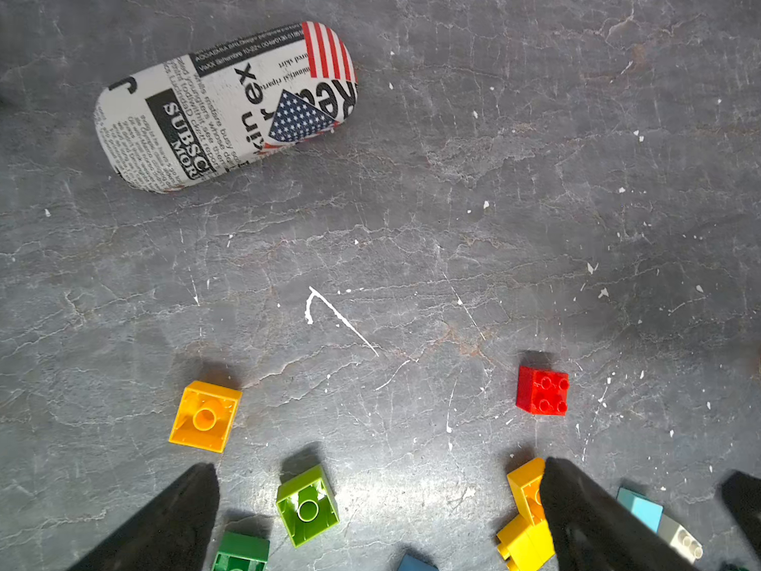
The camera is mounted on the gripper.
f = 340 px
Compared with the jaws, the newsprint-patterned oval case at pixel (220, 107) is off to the left.
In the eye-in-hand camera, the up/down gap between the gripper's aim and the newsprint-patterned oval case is 8.8cm up.
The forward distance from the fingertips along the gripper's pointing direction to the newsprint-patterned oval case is 16.5cm.
